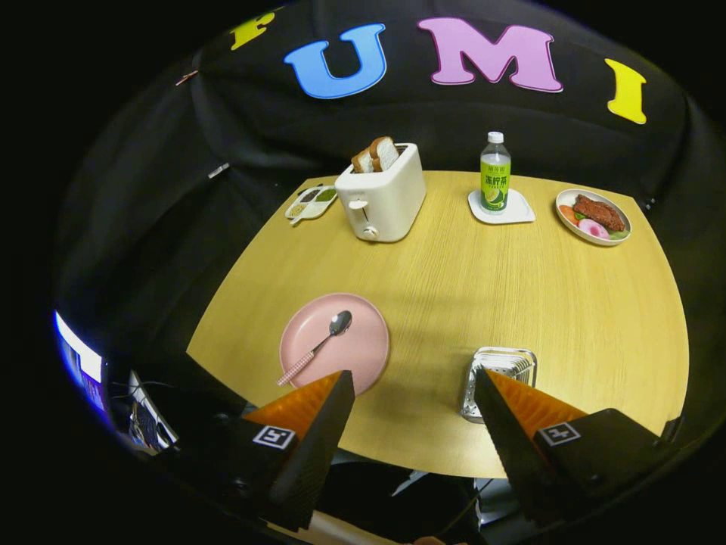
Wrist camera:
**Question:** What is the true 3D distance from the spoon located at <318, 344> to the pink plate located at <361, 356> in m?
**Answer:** 0.078 meters.

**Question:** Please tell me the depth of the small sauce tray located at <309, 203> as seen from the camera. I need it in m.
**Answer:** 0.732 meters.

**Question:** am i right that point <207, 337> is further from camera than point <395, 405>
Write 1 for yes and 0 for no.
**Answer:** 1

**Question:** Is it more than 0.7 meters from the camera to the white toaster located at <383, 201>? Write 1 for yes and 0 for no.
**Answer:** 0

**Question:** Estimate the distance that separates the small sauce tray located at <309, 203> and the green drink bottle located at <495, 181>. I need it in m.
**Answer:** 0.536 meters.

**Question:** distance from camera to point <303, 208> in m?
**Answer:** 0.726 meters.

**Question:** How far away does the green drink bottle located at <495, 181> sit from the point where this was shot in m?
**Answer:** 0.393 meters.

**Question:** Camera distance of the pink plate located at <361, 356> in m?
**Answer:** 0.352 meters.

